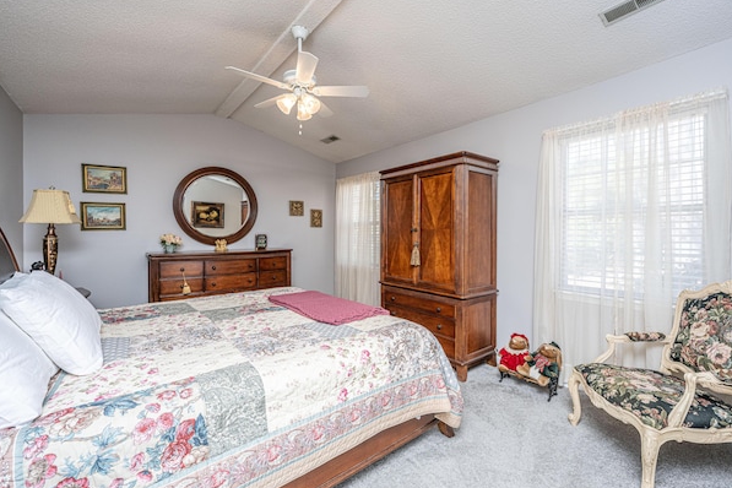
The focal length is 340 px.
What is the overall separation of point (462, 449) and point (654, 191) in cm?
224

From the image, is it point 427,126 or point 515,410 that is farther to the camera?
point 427,126

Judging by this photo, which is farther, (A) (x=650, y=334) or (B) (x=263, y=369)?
(A) (x=650, y=334)

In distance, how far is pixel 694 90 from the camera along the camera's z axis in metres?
2.24

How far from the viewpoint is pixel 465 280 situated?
3055 millimetres

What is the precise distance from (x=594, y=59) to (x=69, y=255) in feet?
17.4

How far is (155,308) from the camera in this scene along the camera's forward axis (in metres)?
2.51

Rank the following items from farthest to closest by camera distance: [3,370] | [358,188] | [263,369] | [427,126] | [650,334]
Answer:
1. [358,188]
2. [427,126]
3. [650,334]
4. [263,369]
5. [3,370]

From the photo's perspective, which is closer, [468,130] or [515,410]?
[515,410]

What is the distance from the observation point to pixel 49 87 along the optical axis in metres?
3.03

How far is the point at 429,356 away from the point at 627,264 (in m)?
1.75

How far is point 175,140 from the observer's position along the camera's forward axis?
14.1 ft

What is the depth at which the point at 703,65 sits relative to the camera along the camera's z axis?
7.22ft

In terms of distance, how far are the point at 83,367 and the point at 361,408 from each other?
1198 millimetres

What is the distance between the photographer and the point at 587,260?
278cm

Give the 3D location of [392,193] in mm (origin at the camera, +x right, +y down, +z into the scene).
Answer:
(307, -573, 3806)

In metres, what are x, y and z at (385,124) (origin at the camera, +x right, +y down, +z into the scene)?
(0.24, -1.42, 4.01)

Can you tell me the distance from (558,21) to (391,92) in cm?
152

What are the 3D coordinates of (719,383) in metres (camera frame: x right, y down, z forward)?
(1.70, 0.67, 1.59)

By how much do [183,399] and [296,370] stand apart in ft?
1.44

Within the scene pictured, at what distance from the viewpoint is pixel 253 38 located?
2664mm

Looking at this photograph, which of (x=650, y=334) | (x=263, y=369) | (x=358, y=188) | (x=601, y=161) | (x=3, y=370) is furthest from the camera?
(x=358, y=188)

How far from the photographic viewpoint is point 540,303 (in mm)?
3052
